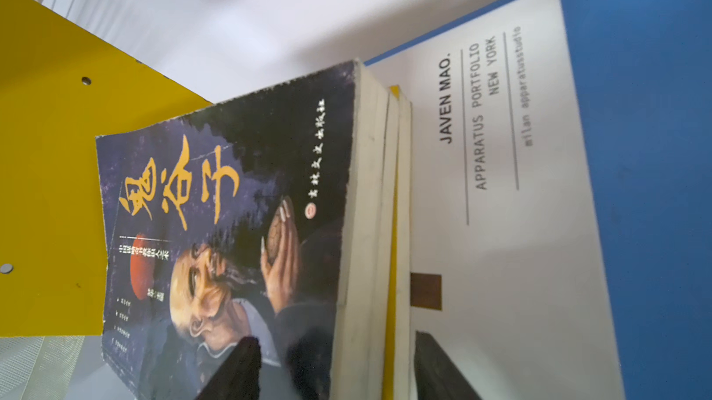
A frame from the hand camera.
Which way is the book at pixel (247,191) from the fingertips, left or right, and how far (mm)?
Answer: 36 left
How much do I need to move up or down, in my own frame, to center the gripper on the book at pixel (247,191) (mm)?
Answer: 24 up
what is distance of the book at pixel (247,191) to the camera
I need it in mm. Just the number.
Answer: 131
